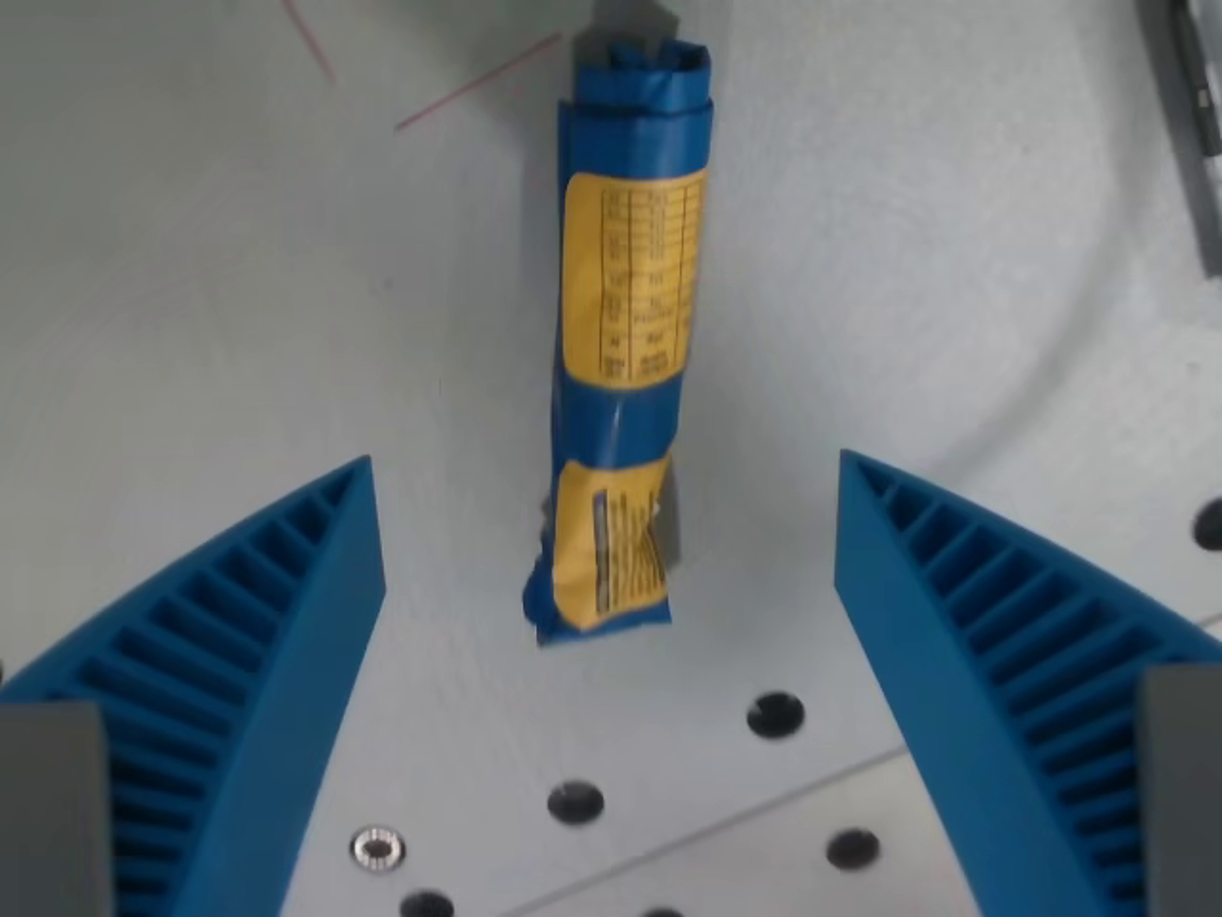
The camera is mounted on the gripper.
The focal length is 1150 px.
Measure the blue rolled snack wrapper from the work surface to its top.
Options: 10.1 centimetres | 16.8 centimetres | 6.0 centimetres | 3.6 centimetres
3.6 centimetres
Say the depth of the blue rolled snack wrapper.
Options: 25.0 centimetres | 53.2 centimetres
25.0 centimetres
